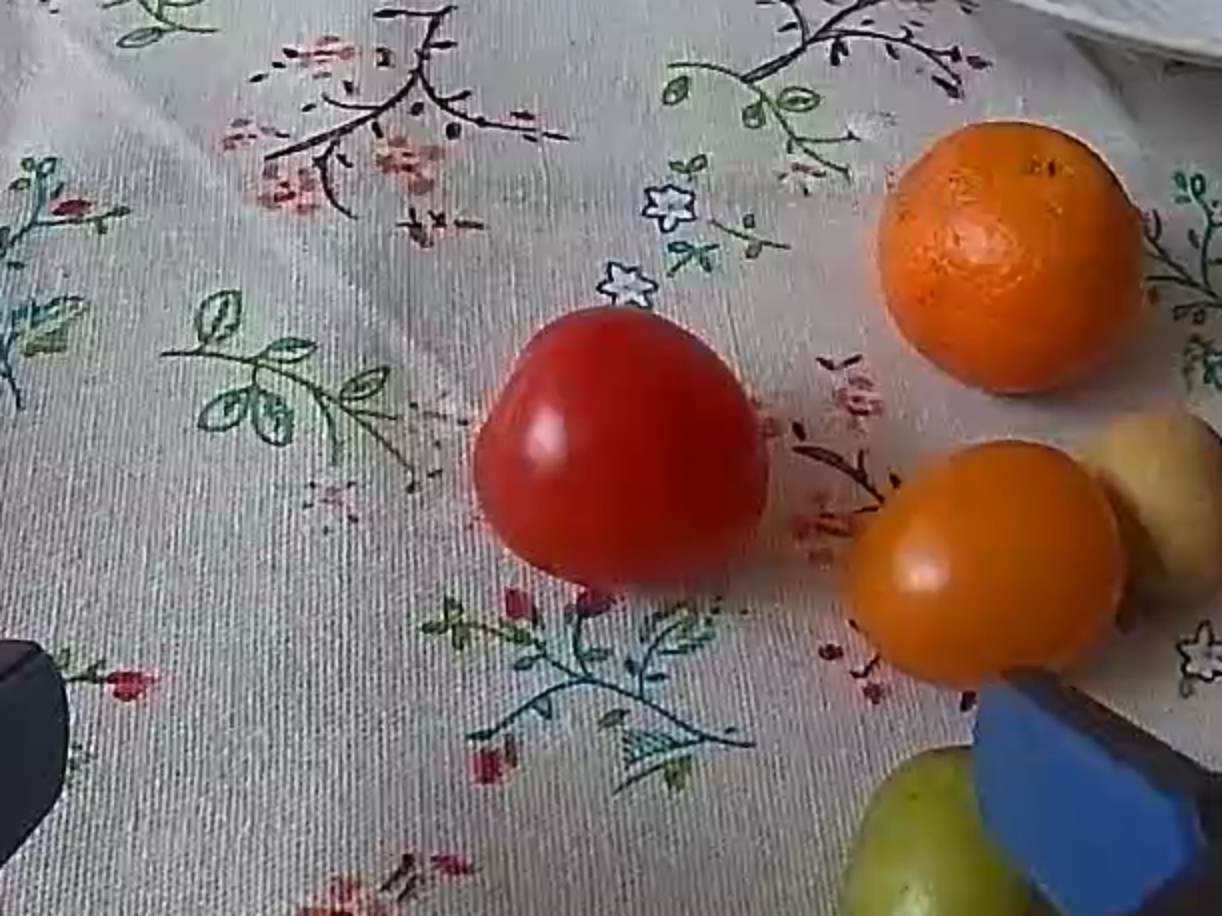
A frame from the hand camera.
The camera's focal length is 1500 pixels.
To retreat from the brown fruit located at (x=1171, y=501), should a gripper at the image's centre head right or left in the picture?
left
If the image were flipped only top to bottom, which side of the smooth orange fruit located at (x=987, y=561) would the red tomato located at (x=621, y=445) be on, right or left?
left
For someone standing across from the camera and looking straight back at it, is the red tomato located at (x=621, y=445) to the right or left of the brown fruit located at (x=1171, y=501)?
right
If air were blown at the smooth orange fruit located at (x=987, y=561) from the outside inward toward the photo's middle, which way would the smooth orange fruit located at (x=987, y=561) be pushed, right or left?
left
